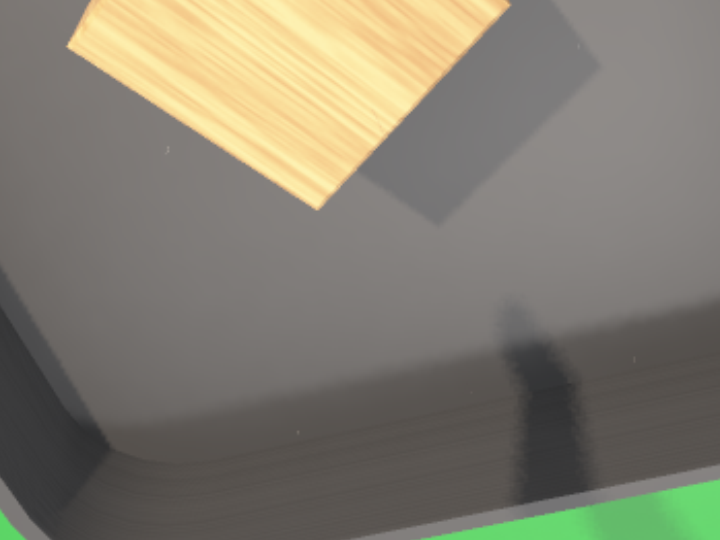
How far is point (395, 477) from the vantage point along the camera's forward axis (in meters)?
0.245

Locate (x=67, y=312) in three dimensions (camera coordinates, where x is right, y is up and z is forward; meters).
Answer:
(-0.065, -0.009, 0.238)

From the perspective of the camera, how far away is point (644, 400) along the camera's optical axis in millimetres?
241

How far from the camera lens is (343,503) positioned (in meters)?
0.243

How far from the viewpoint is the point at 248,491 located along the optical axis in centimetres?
25.4

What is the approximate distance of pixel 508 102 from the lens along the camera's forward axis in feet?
0.678

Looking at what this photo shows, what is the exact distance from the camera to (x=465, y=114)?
0.208m

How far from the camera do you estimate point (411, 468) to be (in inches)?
9.65

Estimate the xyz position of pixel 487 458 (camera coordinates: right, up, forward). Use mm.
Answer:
(29, -43, 241)

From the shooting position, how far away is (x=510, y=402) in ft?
0.828

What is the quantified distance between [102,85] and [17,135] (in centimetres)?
2.1

